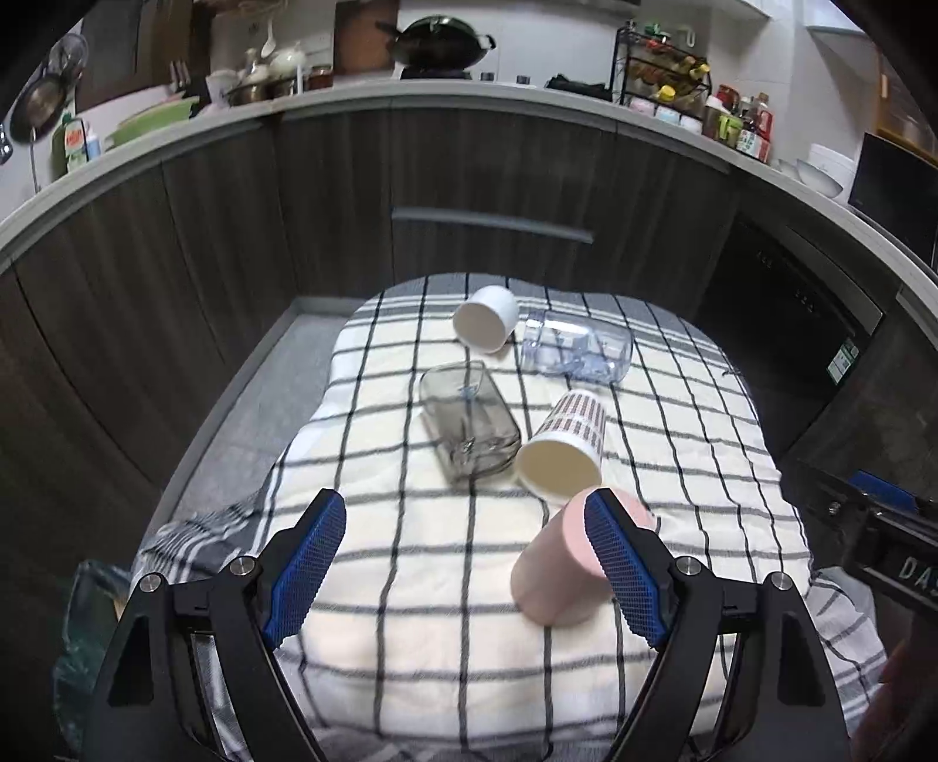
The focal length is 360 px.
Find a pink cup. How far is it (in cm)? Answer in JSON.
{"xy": [557, 572], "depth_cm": 18.0}
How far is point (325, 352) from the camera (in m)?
1.148
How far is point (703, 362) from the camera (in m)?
0.459
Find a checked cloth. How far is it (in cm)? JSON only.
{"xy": [410, 586], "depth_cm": 24.2}
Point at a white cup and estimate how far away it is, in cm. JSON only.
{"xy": [486, 318], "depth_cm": 39.6}
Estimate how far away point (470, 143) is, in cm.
77.5
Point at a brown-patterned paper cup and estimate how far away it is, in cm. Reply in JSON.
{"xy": [562, 448], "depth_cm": 26.5}
